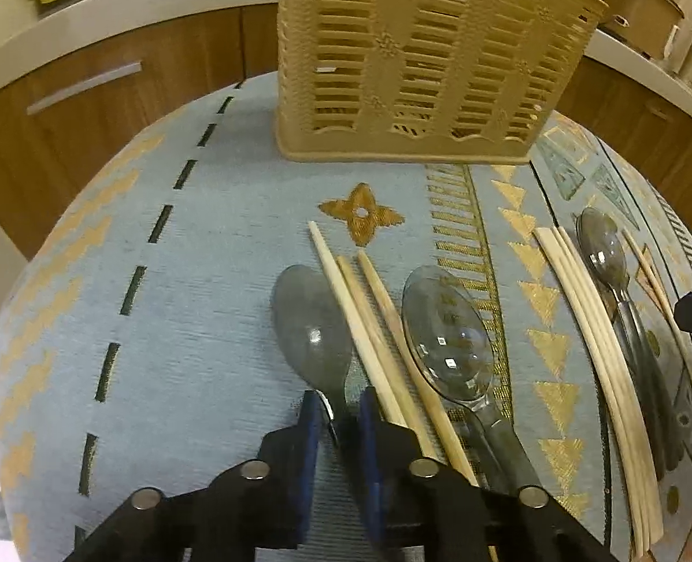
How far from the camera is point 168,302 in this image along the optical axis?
14.4cm

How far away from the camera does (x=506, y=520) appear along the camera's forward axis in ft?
0.20

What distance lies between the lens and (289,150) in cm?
20.1

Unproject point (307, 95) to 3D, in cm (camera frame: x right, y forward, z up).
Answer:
(-2.0, 17.0, 9.9)

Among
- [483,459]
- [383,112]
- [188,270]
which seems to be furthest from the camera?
[383,112]

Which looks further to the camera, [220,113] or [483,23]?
[220,113]

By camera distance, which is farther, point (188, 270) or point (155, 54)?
point (155, 54)

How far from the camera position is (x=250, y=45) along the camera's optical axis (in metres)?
0.30

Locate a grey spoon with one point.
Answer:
(310, 329)

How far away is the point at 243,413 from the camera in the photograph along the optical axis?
0.403 feet

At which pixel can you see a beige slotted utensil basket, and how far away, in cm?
(429, 47), 15.0 cm

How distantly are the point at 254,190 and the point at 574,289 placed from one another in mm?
189

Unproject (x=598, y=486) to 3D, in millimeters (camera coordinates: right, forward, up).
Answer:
(122, 115, -94)

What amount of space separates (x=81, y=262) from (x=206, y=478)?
130 mm

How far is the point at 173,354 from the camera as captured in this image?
13.2cm

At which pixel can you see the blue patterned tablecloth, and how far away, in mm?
(203,290), 149 mm

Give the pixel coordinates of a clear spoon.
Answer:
[449,336]

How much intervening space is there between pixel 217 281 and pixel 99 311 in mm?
61

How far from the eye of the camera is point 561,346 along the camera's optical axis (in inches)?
6.07

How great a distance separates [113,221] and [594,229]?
285 mm

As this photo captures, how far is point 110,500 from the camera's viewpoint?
95 mm
